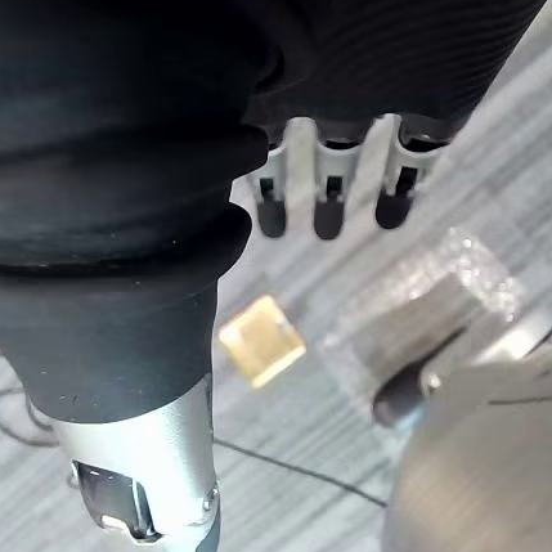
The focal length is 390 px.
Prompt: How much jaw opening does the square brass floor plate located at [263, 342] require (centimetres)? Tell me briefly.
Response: Maybe 10.4cm.

